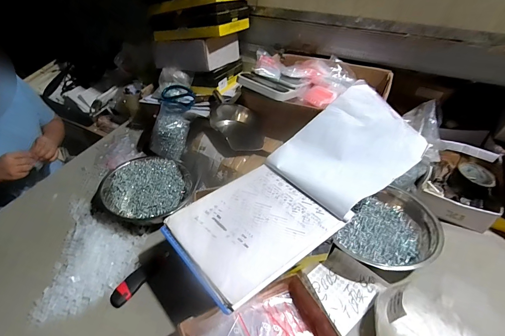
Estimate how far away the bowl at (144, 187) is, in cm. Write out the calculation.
Endpoints: (96, 192), (193, 192)
Real span ~ 26.8 cm
Apparent span = 193 - 96 = 97 px
Focal length ~ 300 px
Distance from the camera = focal length * real span / apparent span = 300 * 26.8 / 97 = 82.9 cm
